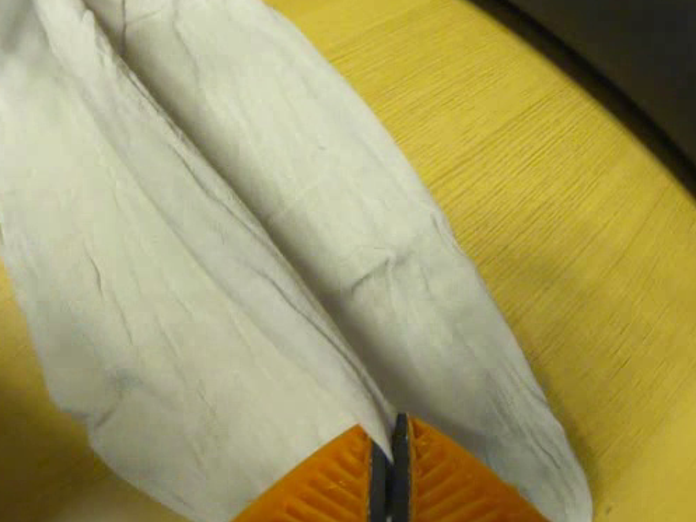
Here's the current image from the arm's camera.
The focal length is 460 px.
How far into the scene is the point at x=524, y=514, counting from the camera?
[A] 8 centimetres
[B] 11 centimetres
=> [A] 8 centimetres
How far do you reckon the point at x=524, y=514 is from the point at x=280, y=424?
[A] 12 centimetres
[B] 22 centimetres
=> [A] 12 centimetres
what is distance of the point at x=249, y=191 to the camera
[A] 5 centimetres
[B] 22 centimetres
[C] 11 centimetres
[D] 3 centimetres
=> [B] 22 centimetres
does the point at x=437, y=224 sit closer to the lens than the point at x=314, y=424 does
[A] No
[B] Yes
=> [A] No
